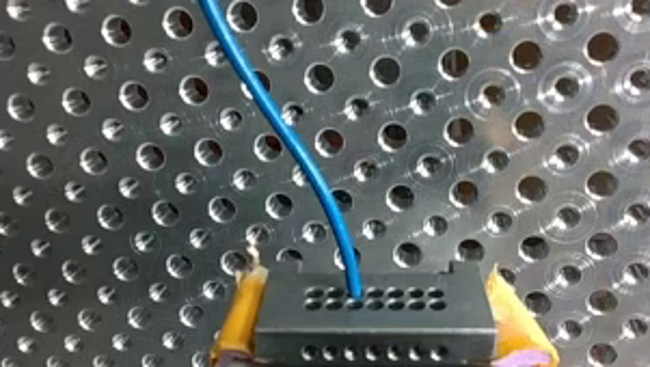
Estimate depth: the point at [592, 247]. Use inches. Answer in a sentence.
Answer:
The estimated depth of the point at [592, 247] from the camera is 7.8 inches.
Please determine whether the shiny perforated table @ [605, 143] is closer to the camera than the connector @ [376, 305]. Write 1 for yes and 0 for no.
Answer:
0
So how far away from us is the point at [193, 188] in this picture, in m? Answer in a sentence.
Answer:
Along the camera's viewing axis, the point at [193, 188] is 0.219 meters out.
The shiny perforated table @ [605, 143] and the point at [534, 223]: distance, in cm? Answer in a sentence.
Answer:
Measured in 3D, the distance from the shiny perforated table @ [605, 143] to the point at [534, 223] is 3.2 centimeters.
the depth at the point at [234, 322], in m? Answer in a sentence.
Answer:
The distance from the camera to the point at [234, 322] is 0.119 meters.
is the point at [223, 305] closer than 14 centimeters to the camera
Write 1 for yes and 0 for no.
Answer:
0
